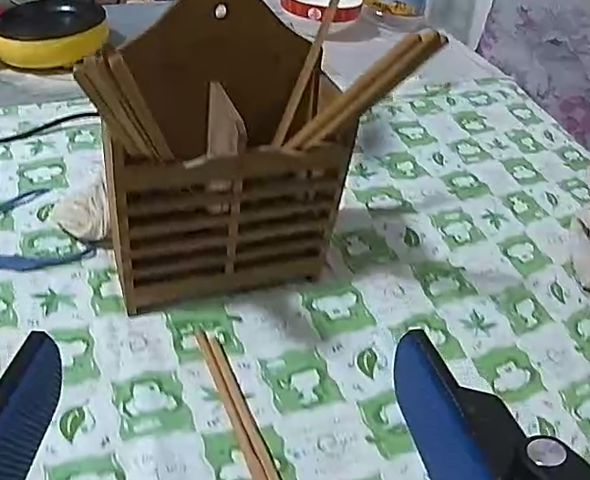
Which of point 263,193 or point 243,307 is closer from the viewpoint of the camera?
point 263,193

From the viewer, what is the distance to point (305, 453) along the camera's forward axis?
0.31 m

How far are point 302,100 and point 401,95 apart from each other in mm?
325

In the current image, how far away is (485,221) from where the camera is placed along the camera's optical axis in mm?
485

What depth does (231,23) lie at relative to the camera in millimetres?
316

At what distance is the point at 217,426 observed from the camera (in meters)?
0.31

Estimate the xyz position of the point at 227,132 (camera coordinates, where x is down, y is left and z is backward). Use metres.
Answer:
(-0.061, 0.038, -0.316)

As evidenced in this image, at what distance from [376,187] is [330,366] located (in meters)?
0.20

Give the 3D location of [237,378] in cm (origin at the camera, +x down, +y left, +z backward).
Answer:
(8.5, 3.4, -33.7)

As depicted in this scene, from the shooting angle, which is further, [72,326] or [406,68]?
[72,326]

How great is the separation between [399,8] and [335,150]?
0.59 meters

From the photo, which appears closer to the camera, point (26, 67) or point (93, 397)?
point (93, 397)

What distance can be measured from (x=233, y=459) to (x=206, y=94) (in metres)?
0.22

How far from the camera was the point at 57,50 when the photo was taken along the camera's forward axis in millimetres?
577

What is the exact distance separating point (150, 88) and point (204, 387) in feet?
0.60

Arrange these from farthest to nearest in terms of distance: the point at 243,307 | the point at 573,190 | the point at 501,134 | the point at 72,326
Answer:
the point at 501,134
the point at 573,190
the point at 243,307
the point at 72,326

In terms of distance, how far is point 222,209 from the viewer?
1.097ft

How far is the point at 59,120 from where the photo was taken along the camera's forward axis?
1.620ft

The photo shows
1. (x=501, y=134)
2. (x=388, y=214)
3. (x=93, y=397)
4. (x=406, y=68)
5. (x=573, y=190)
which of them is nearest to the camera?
(x=406, y=68)

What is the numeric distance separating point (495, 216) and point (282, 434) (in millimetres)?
293

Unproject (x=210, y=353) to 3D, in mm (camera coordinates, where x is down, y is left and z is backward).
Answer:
(72, 52, -346)

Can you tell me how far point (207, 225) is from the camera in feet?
1.09

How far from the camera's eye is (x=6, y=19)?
59.6 centimetres
